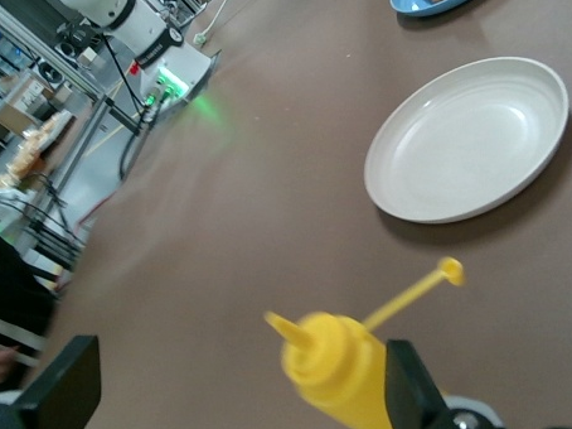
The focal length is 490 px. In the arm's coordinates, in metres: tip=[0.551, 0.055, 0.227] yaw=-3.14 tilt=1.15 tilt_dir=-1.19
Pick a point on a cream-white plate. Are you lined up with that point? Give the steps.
Cream-white plate: pixel (479, 131)
Going straight down, the gripper lands: below the picture
Error right in the picture ≈ 0.084 m
Error up in the picture ≈ 0.299 m
Picture right, in the arm's axes = (cos(yaw), sin(yaw)) = (cos(-3.14), sin(-3.14)) = (-1.000, -0.002)
Picture up, in the arm's axes = (-sin(yaw), cos(yaw)) = (0.002, -1.000)
Move = error right × picture right + error up × picture up = 0.084 × (-1.000, -0.002) + 0.299 × (0.002, -1.000) = (-0.083, -0.299) m
Target = tip + move = (0.551, 0.055) + (-0.083, -0.299) = (0.468, -0.244) m
Distance to move = √((-0.083)² + (-0.299)²) = 0.310 m
Lined up (within 0.02 m)? 0.310 ≥ 0.02, so no
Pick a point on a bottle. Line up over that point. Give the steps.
Bottle: pixel (333, 358)
Going straight down, the gripper lands: below the picture
Error right in the picture ≈ -0.015 m
Error up in the picture ≈ 0.035 m
Picture right, in the arm's axes = (cos(yaw), sin(yaw)) = (cos(-3.14), sin(-3.14)) = (-1.000, -0.002)
Picture up, in the arm's axes = (-sin(yaw), cos(yaw)) = (0.002, -1.000)
Move = error right × picture right + error up × picture up = -0.015 × (-1.000, -0.002) + 0.035 × (0.002, -1.000) = (0.015, -0.035) m
Target = tip + move = (0.551, 0.055) + (0.015, -0.035) = (0.566, 0.020) m
Distance to move = √(0.015² + (-0.035)²) = 0.038 m
Already lined up (within 0.02 m)? 0.038 ≥ 0.02, so no
